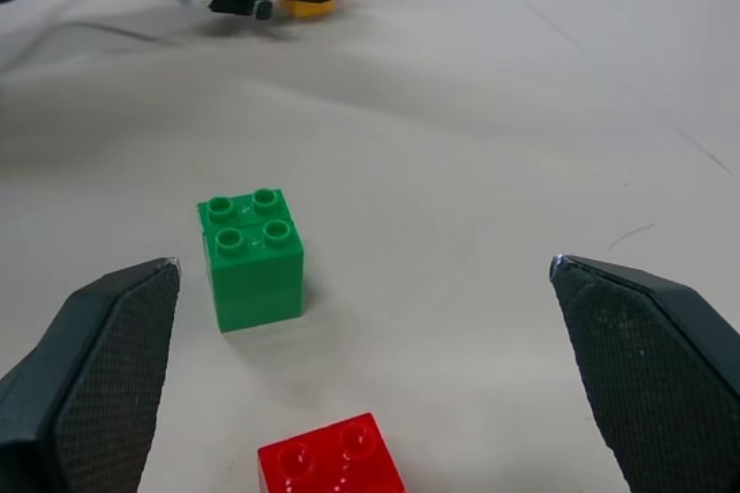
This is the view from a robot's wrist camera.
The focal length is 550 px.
Right or left: which direction should I push the green cube seen at x=254, y=245 to close its gap with the photo's centre line?
Answer: right
Trimming the image from the top edge downward, which of the green cube seen at x=254, y=245 or the red cube seen at x=332, y=489 stays visible longer?
Answer: the red cube
